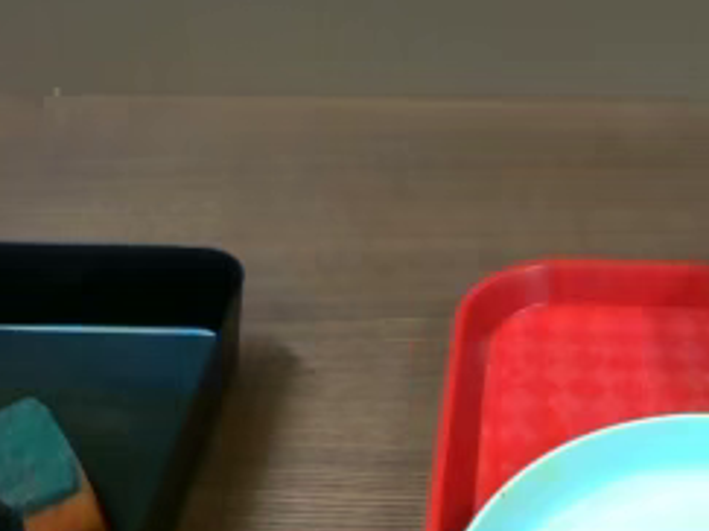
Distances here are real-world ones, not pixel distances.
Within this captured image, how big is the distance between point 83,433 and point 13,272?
0.266 ft

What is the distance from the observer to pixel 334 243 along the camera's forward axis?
0.467 metres

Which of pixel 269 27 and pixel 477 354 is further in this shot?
pixel 269 27

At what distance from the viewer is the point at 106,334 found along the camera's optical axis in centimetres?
40.9

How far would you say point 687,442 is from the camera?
310 mm

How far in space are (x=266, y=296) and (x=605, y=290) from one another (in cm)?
15.0

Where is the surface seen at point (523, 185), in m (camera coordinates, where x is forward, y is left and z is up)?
(0.508, -0.093, 0.044)

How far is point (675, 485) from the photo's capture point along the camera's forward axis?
308mm

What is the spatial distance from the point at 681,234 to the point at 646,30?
179 millimetres

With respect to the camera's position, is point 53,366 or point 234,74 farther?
point 234,74

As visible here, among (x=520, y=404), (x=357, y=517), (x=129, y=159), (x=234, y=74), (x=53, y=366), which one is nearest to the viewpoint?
(x=357, y=517)

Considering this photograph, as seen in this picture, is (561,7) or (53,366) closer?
(53,366)

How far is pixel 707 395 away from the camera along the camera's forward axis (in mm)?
352

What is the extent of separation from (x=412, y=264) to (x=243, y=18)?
0.240 metres

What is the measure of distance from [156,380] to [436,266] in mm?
136

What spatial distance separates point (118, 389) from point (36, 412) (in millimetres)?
57

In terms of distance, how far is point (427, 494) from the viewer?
1.075ft

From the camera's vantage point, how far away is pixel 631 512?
0.304m

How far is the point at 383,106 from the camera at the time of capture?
1.986ft

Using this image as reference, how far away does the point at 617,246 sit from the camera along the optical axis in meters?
0.448

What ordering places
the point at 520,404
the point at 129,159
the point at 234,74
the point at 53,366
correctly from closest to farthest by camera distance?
the point at 520,404
the point at 53,366
the point at 129,159
the point at 234,74

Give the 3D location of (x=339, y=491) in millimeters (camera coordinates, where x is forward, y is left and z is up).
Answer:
(332, 4, -77)

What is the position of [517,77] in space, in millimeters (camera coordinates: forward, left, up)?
(602, -106, 122)
